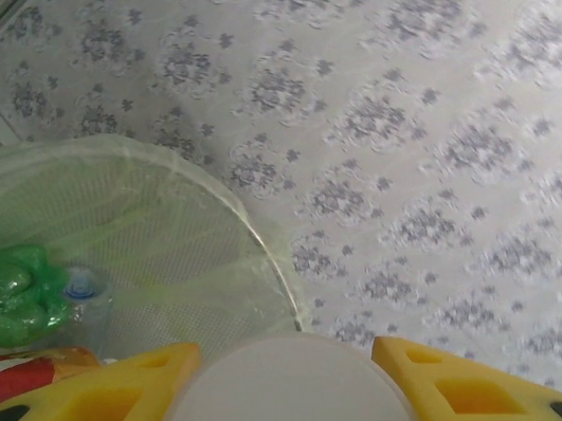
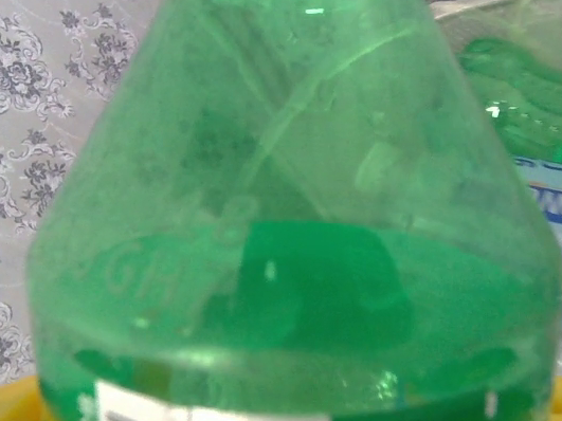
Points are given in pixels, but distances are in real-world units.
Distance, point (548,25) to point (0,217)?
Just about 33.6cm.
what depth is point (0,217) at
Point (0,217) sits about 27.0cm away.
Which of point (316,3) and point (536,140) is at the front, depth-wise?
Point (536,140), by the look of it.
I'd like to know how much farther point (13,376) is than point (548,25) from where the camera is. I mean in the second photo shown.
The gap is 8.4cm.
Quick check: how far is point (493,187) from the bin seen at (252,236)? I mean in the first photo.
Just about 21.5cm.
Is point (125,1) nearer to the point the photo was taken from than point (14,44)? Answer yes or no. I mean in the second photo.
No.
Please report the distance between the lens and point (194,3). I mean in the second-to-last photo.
That's 34.0cm.
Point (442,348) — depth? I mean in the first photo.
Depth: 46.5cm.
